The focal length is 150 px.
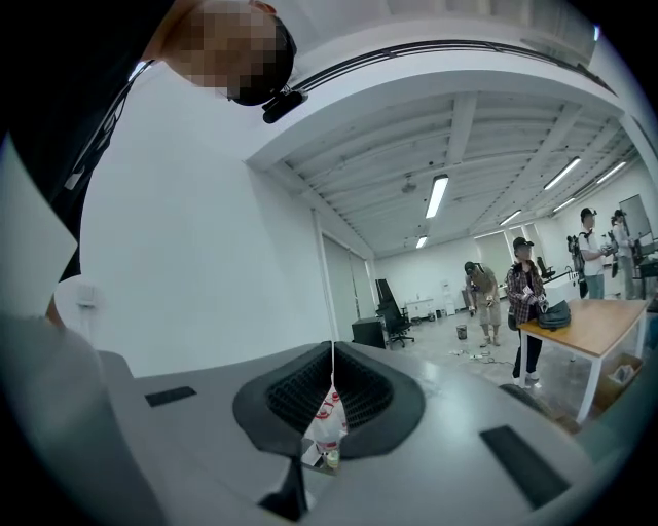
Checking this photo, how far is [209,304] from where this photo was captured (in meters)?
0.68

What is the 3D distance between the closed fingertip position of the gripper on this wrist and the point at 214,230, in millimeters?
1016

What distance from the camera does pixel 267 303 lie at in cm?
106.1

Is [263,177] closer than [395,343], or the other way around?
[263,177]

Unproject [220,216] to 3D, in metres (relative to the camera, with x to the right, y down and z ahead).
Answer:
(-0.718, -0.318, 0.840)

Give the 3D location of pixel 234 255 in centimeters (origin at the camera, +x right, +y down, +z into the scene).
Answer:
(-62.9, -6.9, 89.8)

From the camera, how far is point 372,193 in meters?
2.25

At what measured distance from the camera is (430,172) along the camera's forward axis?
156.4 cm

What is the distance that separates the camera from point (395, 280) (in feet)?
16.25

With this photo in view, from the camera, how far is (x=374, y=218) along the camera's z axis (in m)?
3.08

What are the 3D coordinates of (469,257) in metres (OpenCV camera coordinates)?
(4.389, -0.280, 4.067)

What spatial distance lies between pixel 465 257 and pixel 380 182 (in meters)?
4.25

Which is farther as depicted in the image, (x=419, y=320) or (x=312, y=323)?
(x=419, y=320)

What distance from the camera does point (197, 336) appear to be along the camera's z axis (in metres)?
0.58

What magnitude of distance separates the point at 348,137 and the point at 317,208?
106.3 centimetres

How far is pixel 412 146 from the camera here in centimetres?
138.6

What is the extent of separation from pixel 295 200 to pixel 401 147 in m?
1.37

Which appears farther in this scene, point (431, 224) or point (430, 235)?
point (430, 235)

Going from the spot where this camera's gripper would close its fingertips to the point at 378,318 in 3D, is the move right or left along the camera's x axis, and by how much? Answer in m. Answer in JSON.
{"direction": "right", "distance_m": 0.619}

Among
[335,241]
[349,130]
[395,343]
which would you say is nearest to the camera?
[349,130]

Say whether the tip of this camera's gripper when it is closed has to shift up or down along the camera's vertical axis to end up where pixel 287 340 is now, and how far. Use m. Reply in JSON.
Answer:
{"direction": "down", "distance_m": 0.538}

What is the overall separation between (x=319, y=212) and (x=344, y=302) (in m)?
1.76

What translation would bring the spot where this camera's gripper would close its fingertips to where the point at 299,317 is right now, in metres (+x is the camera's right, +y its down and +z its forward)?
(-0.295, 0.417, 1.240)

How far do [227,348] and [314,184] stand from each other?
1954 millimetres

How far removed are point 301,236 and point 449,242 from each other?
194.18 inches

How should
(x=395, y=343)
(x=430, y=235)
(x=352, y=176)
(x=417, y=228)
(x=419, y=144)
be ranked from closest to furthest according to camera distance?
(x=419, y=144) → (x=352, y=176) → (x=395, y=343) → (x=417, y=228) → (x=430, y=235)

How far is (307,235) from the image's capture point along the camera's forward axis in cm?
184.2
